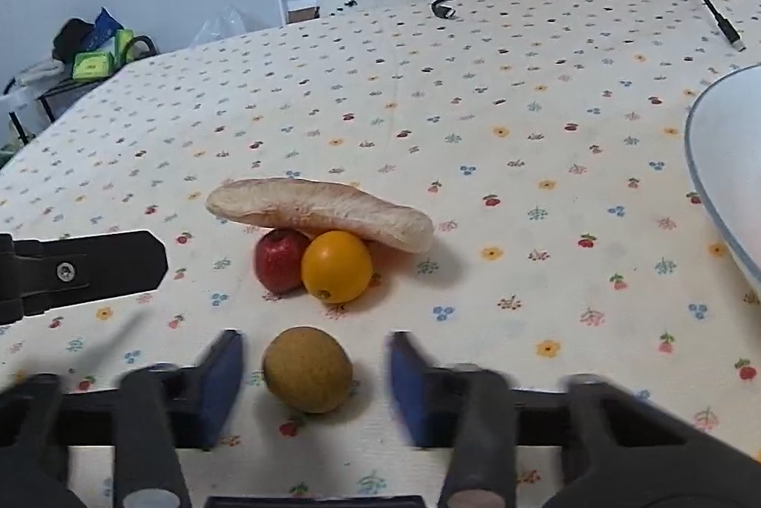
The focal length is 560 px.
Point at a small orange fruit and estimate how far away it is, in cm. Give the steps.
Position in the image: (334, 266)
Edge pixels: (337, 230), (337, 304)
Size in pixels = 304 - 230 = 74 px
Physical size ≈ 2.6 cm
Distance = focal length × physical size / size in pixels = 560 × 2.6 / 74 = 19.7 cm
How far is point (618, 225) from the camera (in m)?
0.192
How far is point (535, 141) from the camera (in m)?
0.254
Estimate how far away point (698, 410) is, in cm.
12.2
